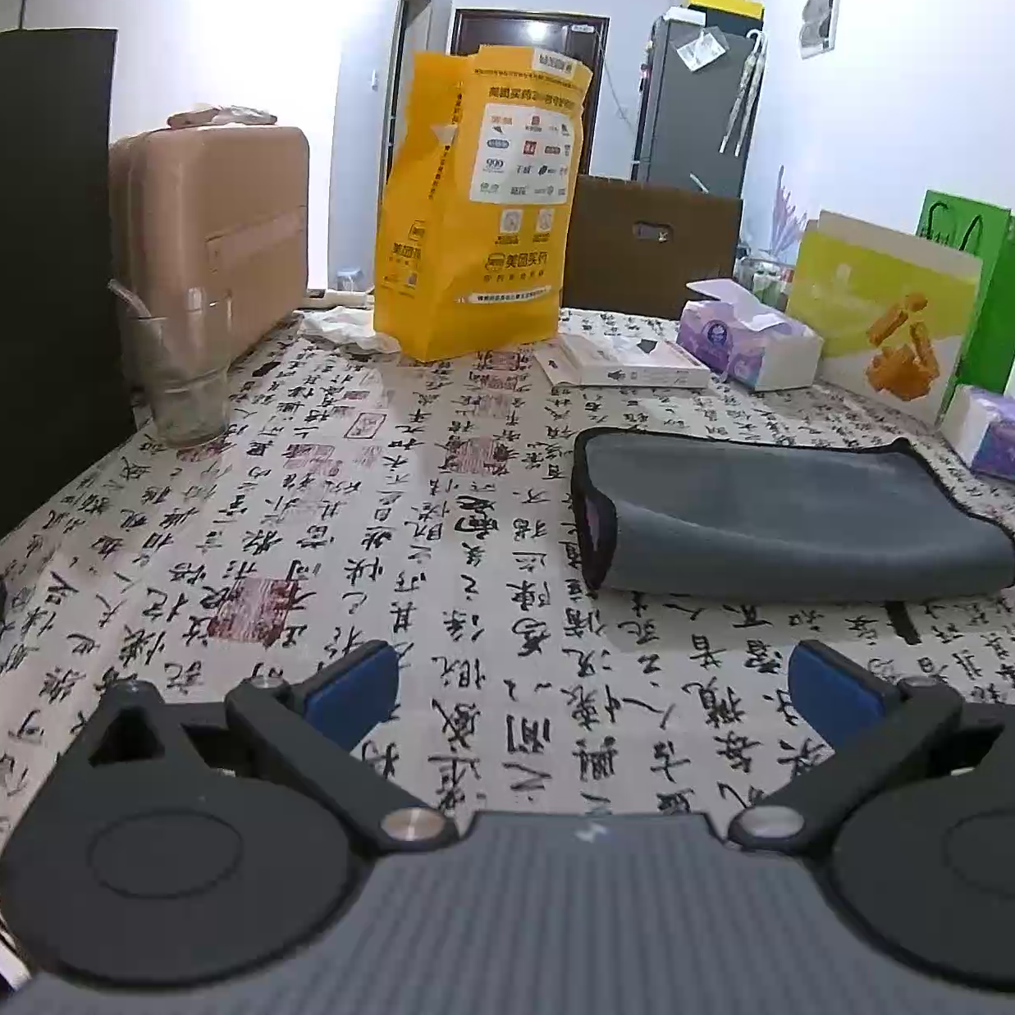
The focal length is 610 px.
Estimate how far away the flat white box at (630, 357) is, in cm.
60.2
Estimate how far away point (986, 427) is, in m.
0.49
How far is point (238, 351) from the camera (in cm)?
49.7
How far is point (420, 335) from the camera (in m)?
0.55
